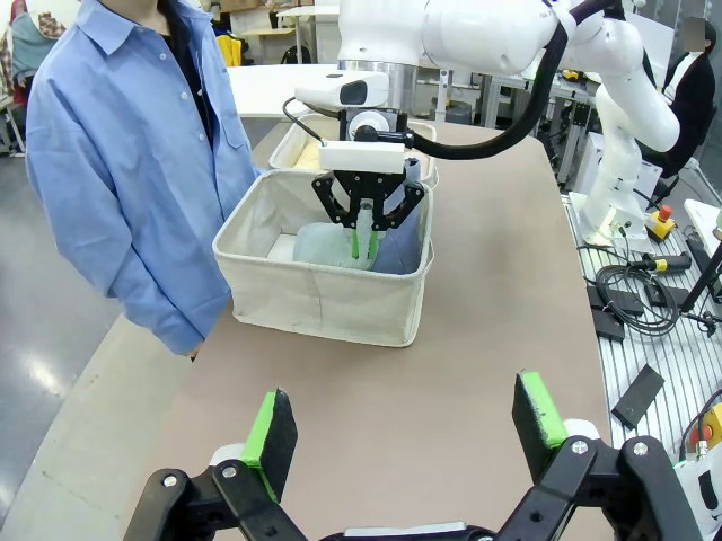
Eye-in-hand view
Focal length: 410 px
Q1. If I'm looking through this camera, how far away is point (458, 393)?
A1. 51.9 cm

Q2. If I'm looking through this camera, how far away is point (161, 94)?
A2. 55.3 cm

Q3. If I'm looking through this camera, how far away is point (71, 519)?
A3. 101.9 cm

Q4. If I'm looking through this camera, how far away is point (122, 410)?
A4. 137.7 cm

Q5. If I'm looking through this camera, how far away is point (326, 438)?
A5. 47.5 cm

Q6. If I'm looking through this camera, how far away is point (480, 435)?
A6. 47.6 cm

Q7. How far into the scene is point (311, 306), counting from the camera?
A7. 54.4 cm

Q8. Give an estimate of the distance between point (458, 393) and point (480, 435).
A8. 6.6 cm

